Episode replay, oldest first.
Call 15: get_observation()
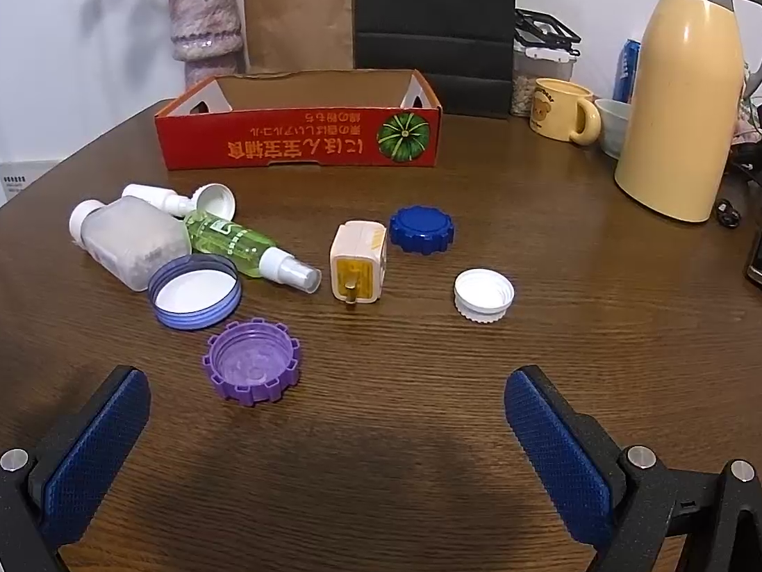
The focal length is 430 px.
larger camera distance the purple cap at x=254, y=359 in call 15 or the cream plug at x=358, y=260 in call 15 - the cream plug
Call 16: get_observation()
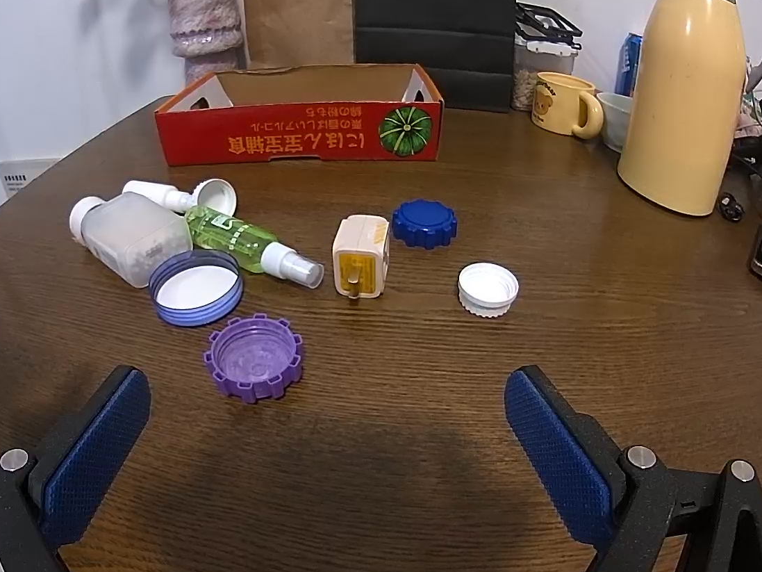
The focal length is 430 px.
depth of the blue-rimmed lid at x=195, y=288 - 0.29 m
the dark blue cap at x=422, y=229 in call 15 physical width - 0.05 m
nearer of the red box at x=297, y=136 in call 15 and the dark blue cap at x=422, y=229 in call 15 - the dark blue cap
